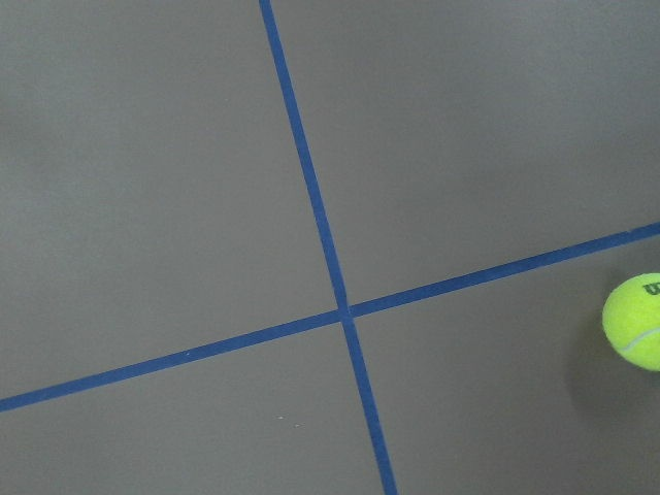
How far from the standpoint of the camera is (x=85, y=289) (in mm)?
345

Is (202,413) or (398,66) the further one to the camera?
(398,66)

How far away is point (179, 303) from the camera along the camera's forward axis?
34.4 centimetres

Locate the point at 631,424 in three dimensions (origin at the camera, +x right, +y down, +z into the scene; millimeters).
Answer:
(212, 123, 335)

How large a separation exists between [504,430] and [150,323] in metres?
0.262

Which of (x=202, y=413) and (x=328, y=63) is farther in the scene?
(x=328, y=63)

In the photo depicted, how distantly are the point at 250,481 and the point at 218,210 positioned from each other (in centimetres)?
19.1

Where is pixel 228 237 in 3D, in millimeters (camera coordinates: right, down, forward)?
(-74, -9, 349)

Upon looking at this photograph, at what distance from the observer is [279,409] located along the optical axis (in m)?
0.336

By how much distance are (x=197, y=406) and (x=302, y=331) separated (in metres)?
0.090

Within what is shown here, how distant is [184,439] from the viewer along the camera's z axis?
334 mm

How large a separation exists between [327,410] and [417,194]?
168 mm

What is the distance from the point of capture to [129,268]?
34.7cm

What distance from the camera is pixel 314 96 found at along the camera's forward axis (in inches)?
14.16

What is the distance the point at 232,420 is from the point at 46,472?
0.439ft

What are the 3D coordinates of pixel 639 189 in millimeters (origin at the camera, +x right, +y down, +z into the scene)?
(230, -45, 354)

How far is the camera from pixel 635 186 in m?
0.354

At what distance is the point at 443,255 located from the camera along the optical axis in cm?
34.8

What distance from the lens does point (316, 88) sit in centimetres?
36.0

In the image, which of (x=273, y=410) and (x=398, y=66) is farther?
(x=398, y=66)

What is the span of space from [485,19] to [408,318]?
0.236 metres
